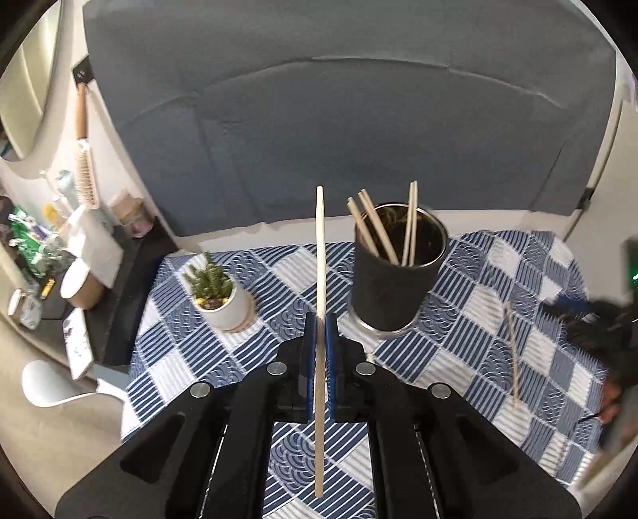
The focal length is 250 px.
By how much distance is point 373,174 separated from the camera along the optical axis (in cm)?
41.4

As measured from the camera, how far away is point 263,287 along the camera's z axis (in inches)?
16.27

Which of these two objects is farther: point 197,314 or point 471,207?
point 471,207

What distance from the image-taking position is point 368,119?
332 millimetres

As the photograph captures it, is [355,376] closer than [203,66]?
Yes

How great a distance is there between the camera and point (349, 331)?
352 mm

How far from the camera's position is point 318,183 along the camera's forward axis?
431 mm

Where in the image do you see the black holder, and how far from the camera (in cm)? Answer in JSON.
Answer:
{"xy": [393, 288], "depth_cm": 24.7}

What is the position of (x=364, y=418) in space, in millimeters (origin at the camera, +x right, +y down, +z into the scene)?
(14, 49, 63)

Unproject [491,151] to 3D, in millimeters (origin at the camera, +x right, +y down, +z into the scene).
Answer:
(334, -209, 352)

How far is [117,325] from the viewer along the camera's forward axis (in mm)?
324

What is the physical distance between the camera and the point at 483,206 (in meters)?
0.466

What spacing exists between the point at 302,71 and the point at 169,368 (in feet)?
1.646

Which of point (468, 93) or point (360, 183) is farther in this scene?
point (360, 183)

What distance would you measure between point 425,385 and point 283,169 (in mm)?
410

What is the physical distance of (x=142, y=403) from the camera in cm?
28.0

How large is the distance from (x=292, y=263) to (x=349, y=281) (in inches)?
4.15

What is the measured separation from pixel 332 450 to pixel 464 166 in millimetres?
519
